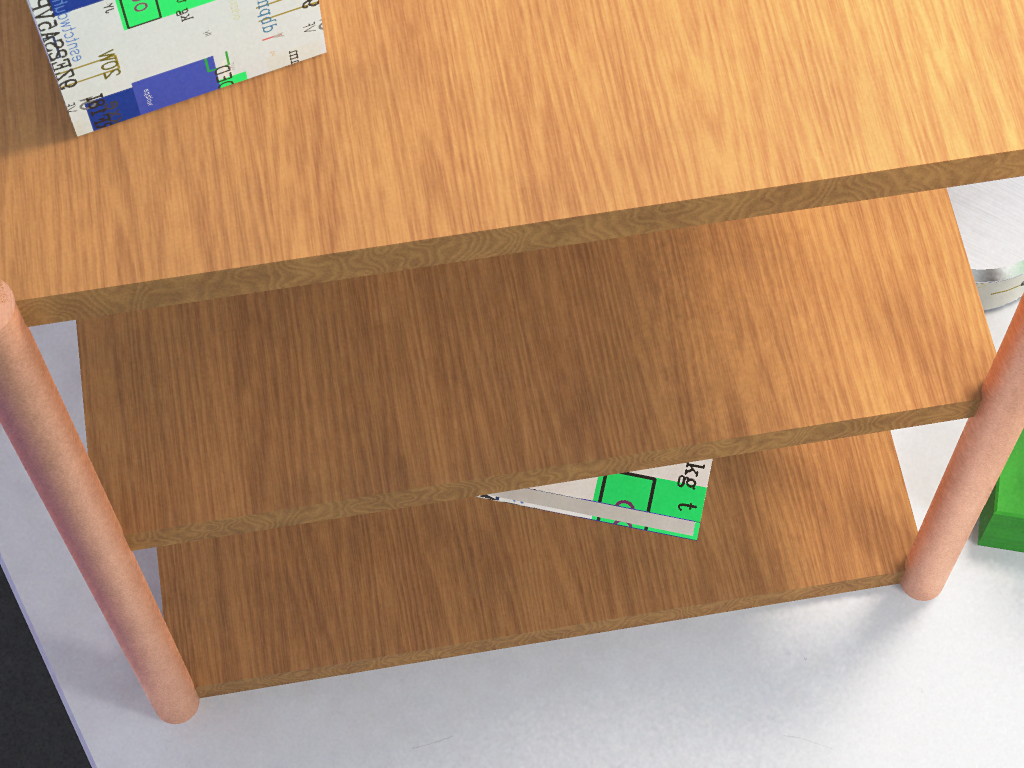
Out of the spot at <328, 57> and the spot at <903, 526>, which is closer in?
(A) the spot at <903, 526>
(B) the spot at <328, 57>
B
Out of the spot at <131, 318> and the spot at <56, 591>, which is closer in?
(A) the spot at <56, 591>
(B) the spot at <131, 318>
B
Out of the spot at <570, 448> and the spot at <513, 70>, which is closer in?
(A) the spot at <570, 448>
(B) the spot at <513, 70>
B
Range to the spot at <792, 571>?
(A) 34.3 in
(B) 58.6 in
A
